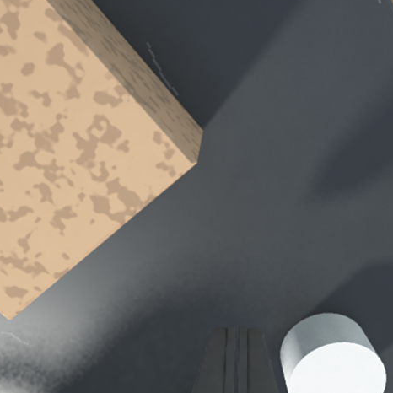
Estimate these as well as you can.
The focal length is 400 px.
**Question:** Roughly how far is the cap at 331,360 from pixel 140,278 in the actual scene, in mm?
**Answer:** 73 mm

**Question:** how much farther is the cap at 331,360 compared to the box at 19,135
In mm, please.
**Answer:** 55 mm

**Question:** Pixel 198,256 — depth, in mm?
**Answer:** 145 mm

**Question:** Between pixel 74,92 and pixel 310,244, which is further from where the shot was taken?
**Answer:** Pixel 310,244

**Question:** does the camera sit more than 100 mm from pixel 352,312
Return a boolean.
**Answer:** True

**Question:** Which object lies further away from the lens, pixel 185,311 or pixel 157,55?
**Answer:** Pixel 185,311

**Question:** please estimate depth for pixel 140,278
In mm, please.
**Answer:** 148 mm

